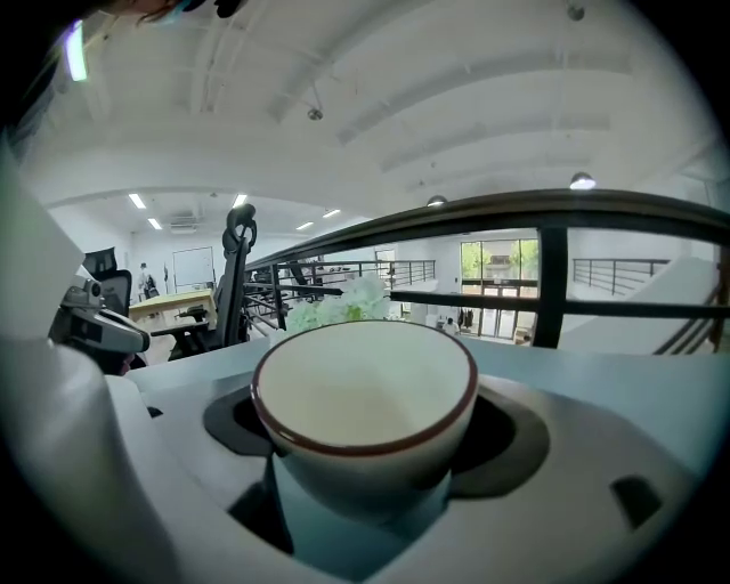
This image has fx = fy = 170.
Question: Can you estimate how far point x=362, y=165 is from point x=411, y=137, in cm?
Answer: 132.0cm

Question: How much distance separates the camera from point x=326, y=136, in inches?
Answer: 112.2in

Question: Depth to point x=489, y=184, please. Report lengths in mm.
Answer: 3957mm

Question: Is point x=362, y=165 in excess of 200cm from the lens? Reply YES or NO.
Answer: YES

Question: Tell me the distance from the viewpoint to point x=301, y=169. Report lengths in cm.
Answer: 270.4cm

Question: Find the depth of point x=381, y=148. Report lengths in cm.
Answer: 332.2cm

